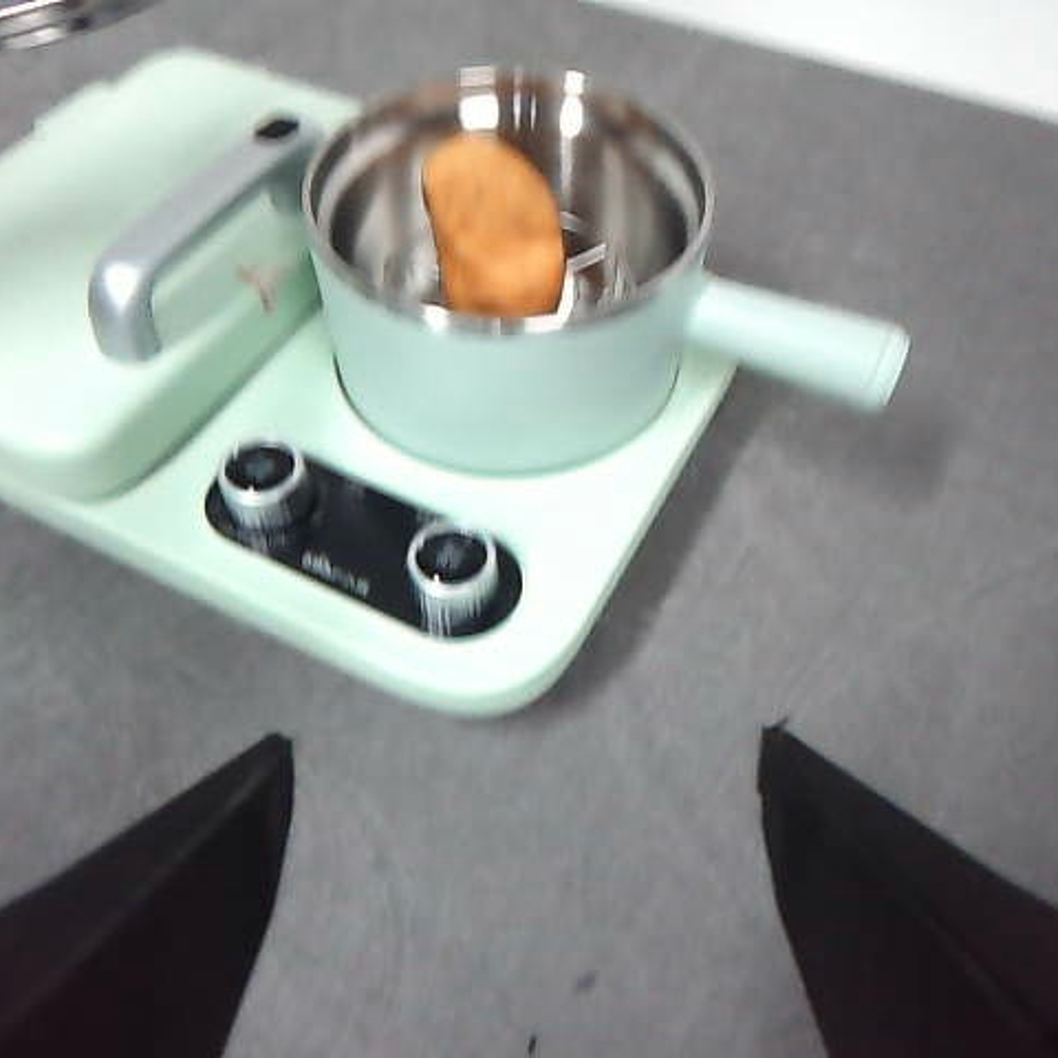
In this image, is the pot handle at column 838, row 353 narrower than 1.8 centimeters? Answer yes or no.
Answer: No.
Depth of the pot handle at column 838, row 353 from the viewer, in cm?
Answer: 36.4 centimeters.
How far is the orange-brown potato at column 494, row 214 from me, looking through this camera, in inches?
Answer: 14.8 inches.
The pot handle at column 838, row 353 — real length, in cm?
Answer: 7.8 centimeters.
